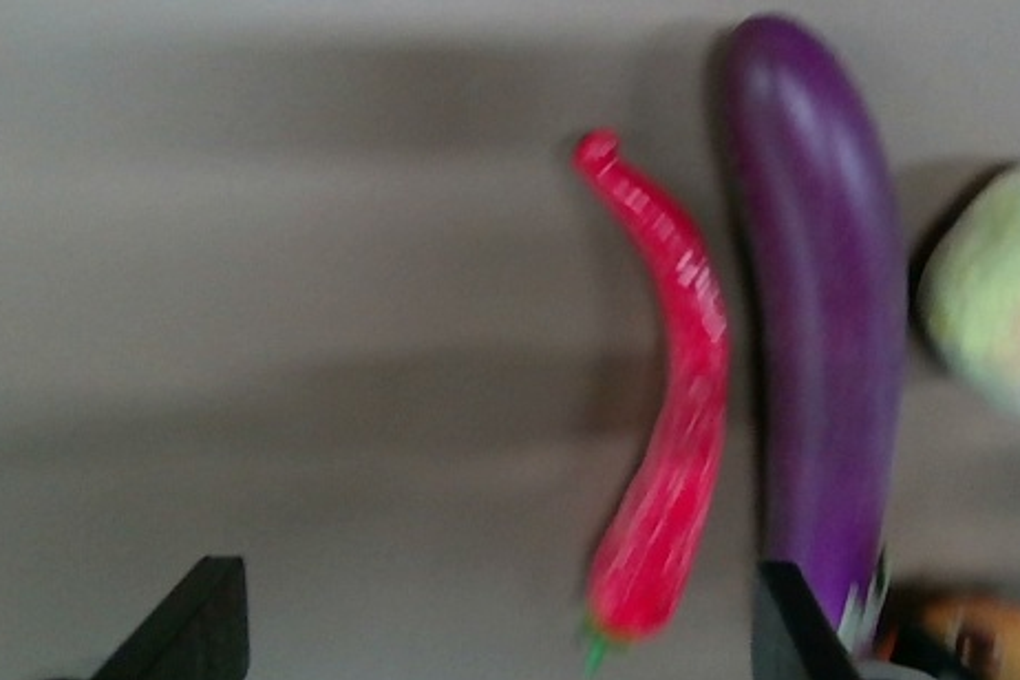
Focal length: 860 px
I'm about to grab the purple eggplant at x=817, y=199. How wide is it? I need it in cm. The purple eggplant at x=817, y=199 is roughly 4.1 centimeters across.
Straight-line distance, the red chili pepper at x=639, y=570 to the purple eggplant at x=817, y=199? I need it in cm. The red chili pepper at x=639, y=570 and the purple eggplant at x=817, y=199 are 12.7 centimeters apart.
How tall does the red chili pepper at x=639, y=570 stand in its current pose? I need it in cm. In this pose, the height of the red chili pepper at x=639, y=570 is 2.6 centimeters.
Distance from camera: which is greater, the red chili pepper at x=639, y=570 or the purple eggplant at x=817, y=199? Of the red chili pepper at x=639, y=570 and the purple eggplant at x=817, y=199, the more remote from the camera is the red chili pepper.
